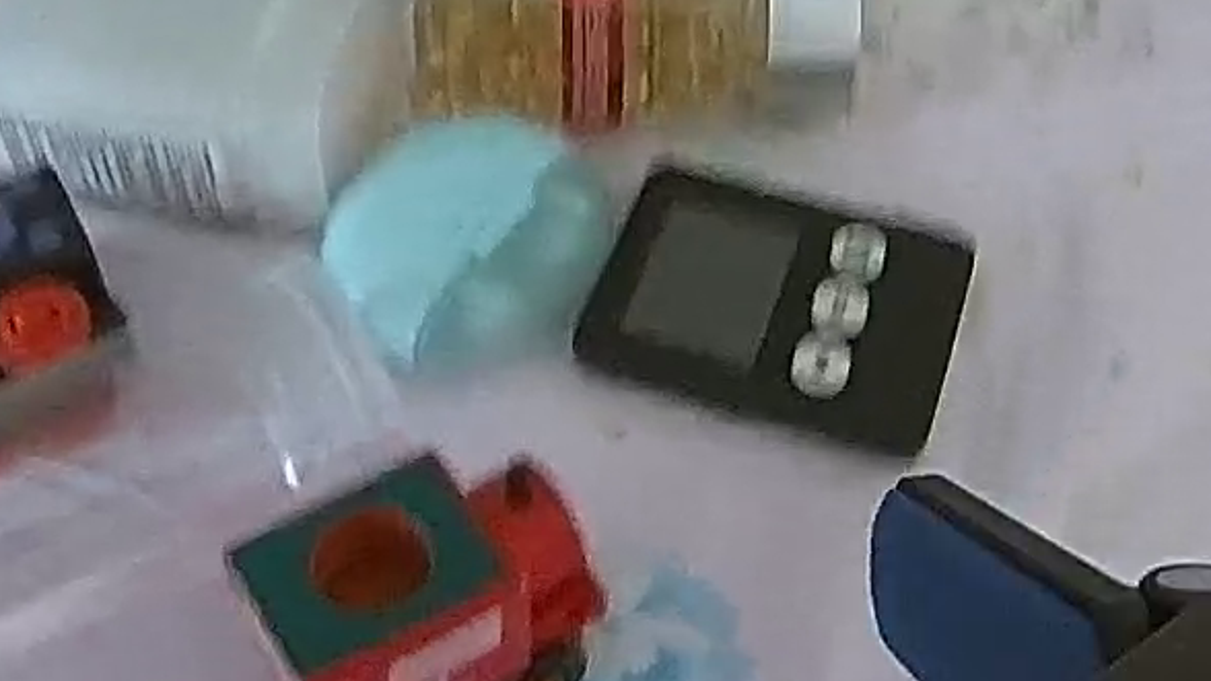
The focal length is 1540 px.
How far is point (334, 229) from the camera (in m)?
0.29
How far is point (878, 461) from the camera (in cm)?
26.2
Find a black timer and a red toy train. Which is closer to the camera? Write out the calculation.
Black timer: pixel (777, 309), depth: about 28.0 cm
Red toy train: pixel (427, 618), depth: about 20.1 cm
Comparison: 20.1 < 28.0
Closer: red toy train
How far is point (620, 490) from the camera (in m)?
0.26
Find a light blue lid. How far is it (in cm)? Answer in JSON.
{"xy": [468, 247], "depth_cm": 28.0}
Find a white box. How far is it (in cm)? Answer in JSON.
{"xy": [190, 62], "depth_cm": 29.6}
